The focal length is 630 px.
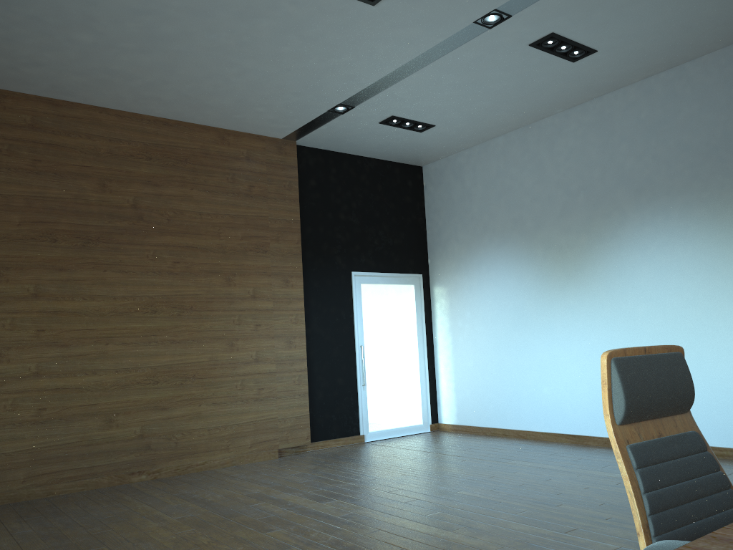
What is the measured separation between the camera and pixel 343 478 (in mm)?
5817

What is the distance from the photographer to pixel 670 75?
242 inches

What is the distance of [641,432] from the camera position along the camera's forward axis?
1.78 metres

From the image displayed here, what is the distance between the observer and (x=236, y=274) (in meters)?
7.03

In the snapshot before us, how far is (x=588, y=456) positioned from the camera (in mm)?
6209

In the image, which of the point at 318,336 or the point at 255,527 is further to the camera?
the point at 318,336

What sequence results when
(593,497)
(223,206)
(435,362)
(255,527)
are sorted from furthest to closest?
(435,362), (223,206), (593,497), (255,527)

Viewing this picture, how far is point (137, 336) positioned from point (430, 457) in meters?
3.23

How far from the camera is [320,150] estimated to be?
798 cm

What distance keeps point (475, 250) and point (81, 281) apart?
4.68 meters

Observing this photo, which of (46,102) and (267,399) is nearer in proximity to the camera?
(46,102)

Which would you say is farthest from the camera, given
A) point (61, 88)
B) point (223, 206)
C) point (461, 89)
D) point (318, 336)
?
point (318, 336)

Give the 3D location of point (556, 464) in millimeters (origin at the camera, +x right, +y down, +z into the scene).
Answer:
(1769, 1490, 5903)

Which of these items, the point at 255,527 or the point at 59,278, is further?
the point at 59,278

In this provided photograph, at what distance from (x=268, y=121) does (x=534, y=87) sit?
2.84 meters

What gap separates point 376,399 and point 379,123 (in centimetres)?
343

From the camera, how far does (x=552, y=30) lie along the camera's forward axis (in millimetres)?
5265

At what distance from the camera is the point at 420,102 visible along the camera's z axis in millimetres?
6644

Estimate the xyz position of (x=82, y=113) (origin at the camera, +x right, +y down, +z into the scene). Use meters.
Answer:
(-2.78, -1.87, 6.20)

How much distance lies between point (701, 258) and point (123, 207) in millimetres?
5610

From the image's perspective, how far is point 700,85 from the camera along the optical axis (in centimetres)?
593

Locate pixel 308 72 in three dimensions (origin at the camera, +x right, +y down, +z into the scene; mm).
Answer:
(-527, -2118, 5802)

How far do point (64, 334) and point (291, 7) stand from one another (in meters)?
3.57
